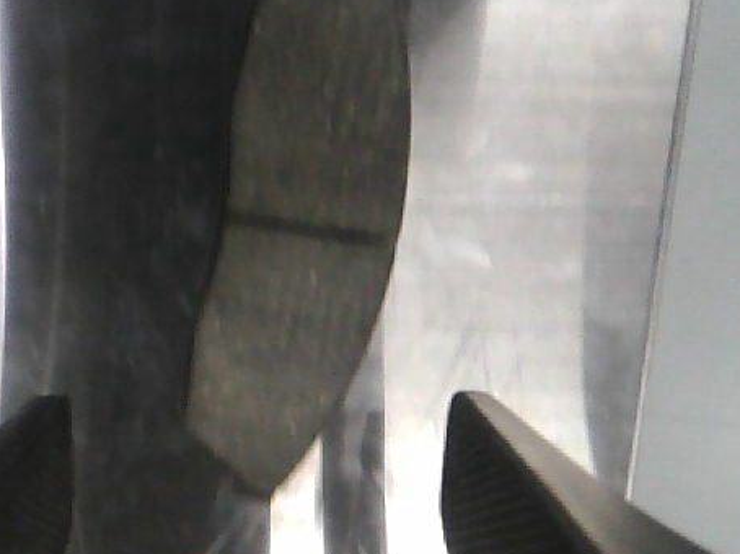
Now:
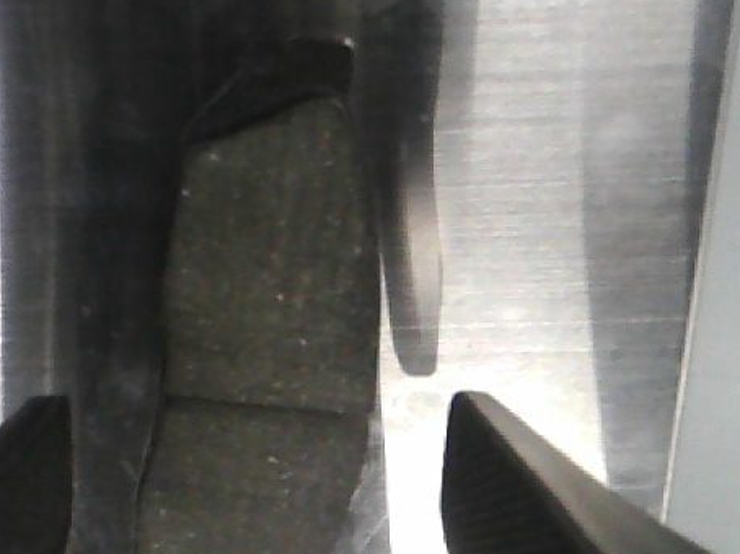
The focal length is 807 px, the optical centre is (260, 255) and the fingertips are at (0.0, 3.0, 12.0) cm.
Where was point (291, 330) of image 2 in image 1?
[336, 158]
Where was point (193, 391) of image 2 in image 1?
[250, 211]
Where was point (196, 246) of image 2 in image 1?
[262, 78]
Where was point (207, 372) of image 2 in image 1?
[264, 195]
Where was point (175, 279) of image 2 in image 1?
[243, 107]
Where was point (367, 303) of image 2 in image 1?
[400, 135]
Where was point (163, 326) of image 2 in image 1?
[229, 151]
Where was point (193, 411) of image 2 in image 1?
[249, 229]
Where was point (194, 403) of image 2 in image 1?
[251, 222]
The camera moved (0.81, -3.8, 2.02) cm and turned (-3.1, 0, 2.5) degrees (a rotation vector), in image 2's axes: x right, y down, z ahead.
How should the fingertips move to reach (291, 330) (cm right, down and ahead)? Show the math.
In image 1: (336, 158)
Lens distortion: small
Without the rotation = (336, 158) rotated by (3.1, 0, -2.5) degrees = (331, 110)
Parallax in y = 110 - 330 = -220 px
Pixels from centre = 110 - 255 = -145 px
Depth = (focal length * move down - pixels from centre * move ahead) / parallax = (807 * (-3.8) - (-145) * 2.02) / (-220) = (-3066.6 - (-292.9)) / (-220) = -2773.7 / (-220) = 12.6 cm
Right of the camera = (x - centre x) * depth / focal length = (291 - 260) * 12.6 / 807 = 0.5 cm
Down from the camera = (y - centre y) * depth / focal length = (330 - 255) * 12.6 / 807 = 1.2 cm
Offset = (right, down, depth) - fingertips = (0.5, 1.2, 12.6) - (0.0, 3.0, 12.0) = (0.5, -1.8, 0.6) cm
Between the fingers? maybe
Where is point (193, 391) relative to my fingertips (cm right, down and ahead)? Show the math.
In image 1: (250, 211)
Lens distortion: small
Without the rotation = (250, 211) rotated by (3.1, 0, -2.5) degrees = (247, 168)
Parallax in y = 168 - 391 = -223 px
Pixels from centre = 168 - 255 = -87 px
Depth = (focal length * move down - pixels from centre * move ahead) / parallax = (807 * (-3.8) - (-87) * 2.02) / (-223) = (-3066.6 - (-175.74)) / (-223) = -2890.86 / (-223) = 13.0 cm
Right of the camera = (x - centre x) * depth / focal length = (193 - 260) * 13.0 / 807 = -1.1 cm
Down from the camera = (y - centre y) * depth / focal length = (391 - 255) * 13.0 / 807 = 2.2 cm
Offset = (right, down, depth) - fingertips = (-1.1, 2.2, 13.0) - (0.0, 3.0, 12.0) = (-1.1, -0.8, 1.0) cm
Between the fingers? maybe
